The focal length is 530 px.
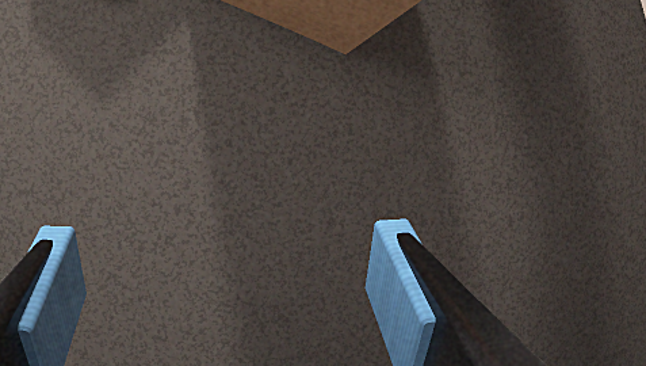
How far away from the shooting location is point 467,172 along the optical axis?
228mm

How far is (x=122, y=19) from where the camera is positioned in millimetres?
191

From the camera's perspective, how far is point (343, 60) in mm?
213

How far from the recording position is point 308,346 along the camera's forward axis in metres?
0.214

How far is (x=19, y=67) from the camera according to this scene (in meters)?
0.182

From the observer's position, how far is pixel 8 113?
0.598 ft

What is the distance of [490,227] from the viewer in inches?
9.12

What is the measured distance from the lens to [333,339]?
0.711 feet

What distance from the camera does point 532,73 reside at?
0.234 m
